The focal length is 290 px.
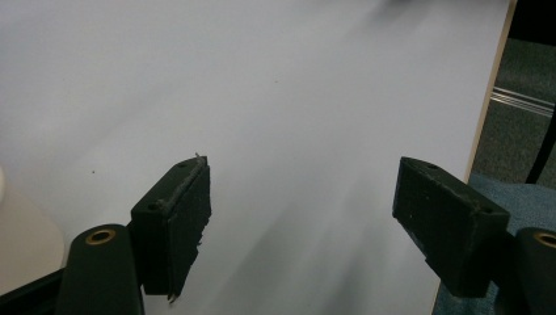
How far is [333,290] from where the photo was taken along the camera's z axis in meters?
0.116

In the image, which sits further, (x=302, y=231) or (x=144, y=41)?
(x=144, y=41)

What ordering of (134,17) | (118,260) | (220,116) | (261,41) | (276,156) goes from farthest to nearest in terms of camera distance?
(134,17)
(261,41)
(220,116)
(276,156)
(118,260)

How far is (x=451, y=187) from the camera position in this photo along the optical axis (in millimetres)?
76

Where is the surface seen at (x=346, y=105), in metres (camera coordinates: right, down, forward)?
(0.044, -0.034, 0.184)

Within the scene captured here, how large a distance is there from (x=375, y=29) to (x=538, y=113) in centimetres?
106.2

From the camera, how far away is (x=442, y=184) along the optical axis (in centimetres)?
7.8

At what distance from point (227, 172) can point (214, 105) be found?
56 millimetres

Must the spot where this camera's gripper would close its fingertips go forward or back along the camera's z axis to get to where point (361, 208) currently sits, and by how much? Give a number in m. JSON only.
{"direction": "forward", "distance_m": 0.025}

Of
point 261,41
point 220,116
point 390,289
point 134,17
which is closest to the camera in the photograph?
point 390,289

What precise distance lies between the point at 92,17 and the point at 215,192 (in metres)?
0.245

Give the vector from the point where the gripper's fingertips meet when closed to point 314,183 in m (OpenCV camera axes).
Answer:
(0.009, 0.006, 0.035)

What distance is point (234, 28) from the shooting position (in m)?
0.251

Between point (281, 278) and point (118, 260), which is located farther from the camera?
point (281, 278)

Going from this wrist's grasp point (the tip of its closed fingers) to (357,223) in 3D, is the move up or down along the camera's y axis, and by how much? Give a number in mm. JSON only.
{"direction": "down", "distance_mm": 23}

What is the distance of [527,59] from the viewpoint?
3.716 ft

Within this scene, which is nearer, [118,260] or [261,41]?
[118,260]

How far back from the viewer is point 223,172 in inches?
6.08

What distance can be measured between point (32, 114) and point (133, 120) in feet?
0.235

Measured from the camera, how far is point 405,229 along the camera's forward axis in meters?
0.094

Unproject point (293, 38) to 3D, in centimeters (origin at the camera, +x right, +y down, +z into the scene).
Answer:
(1.2, -9.9, 23.6)

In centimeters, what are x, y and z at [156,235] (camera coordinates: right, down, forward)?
(-2.8, 1.8, 6.6)

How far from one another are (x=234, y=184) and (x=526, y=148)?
1058mm

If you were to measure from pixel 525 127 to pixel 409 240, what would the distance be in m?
1.089

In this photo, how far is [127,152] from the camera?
16.5 cm

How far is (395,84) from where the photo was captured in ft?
0.641

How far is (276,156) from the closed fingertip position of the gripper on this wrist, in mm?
49
